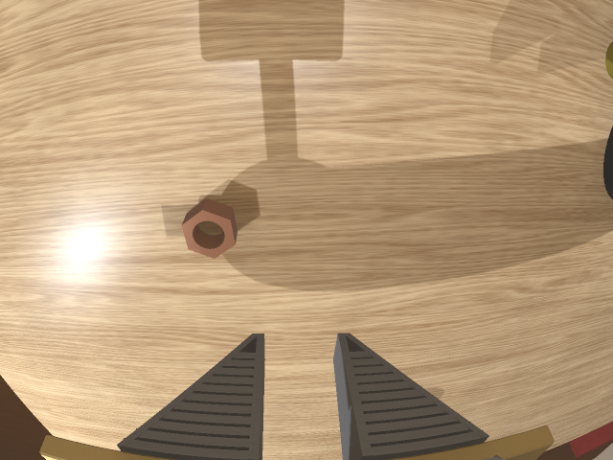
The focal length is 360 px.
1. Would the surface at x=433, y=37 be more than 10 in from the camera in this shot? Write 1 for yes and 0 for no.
0
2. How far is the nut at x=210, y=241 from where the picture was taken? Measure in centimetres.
about 19.0 cm
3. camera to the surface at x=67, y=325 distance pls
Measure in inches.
about 8.9 in
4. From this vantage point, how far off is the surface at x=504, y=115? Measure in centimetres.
about 17.2 cm
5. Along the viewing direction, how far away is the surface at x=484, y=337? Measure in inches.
about 10.5 in
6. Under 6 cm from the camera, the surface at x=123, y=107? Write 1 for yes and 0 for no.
0
